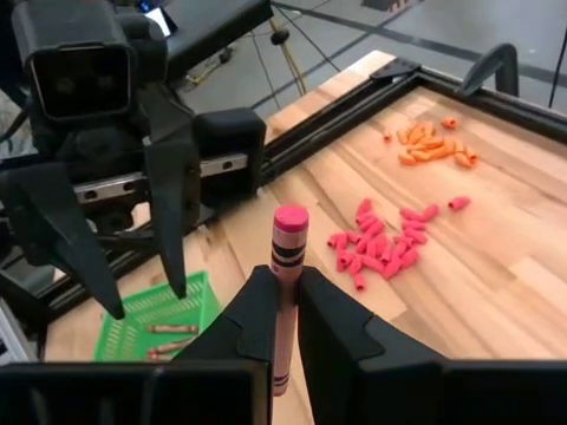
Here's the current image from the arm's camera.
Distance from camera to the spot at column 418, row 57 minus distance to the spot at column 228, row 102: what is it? -61 cm.
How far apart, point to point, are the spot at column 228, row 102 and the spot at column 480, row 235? 279 cm.
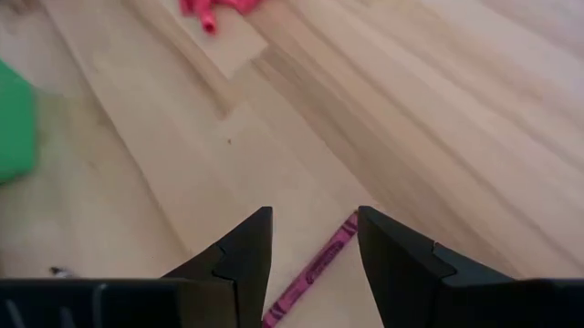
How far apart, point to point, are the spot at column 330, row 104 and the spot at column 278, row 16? 9 cm.
